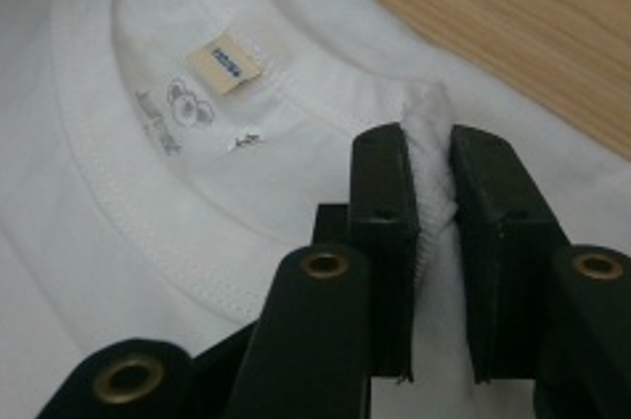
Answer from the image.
- For my lab report, what is the width of the label at pixel x=221, y=62 in centimeters? Return JSON.
- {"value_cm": 1.2}
- At what distance from the camera does the label at pixel x=221, y=62 appear in centimeters? Return JSON.
- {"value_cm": 14.2}
- Looking at this photo, what's the depth of the garment at pixel x=88, y=224 in centimeters? Return JSON.
- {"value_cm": 12.0}
